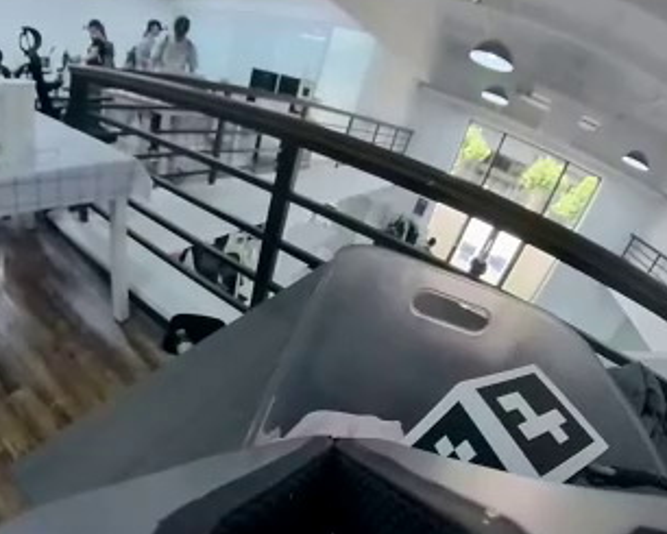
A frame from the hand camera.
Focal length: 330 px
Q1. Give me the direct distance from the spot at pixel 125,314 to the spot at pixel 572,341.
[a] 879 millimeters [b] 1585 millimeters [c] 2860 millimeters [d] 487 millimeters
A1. b

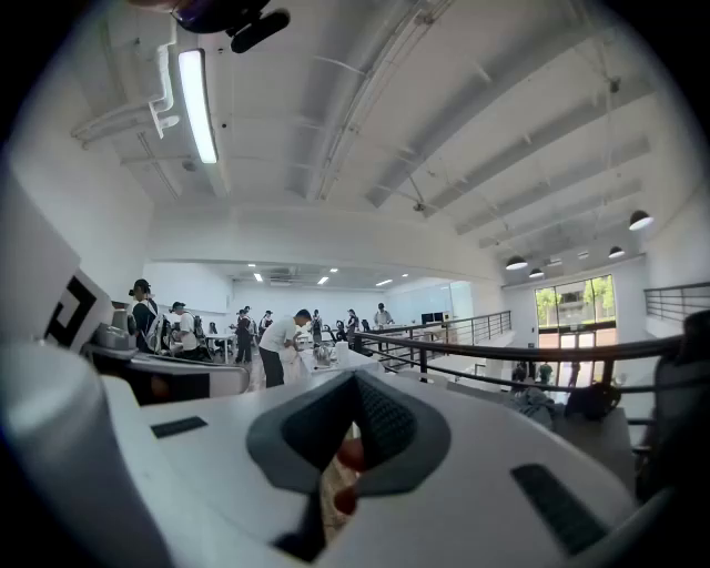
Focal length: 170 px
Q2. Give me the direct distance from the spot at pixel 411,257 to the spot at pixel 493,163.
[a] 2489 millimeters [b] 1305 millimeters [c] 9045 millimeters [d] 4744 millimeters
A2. a

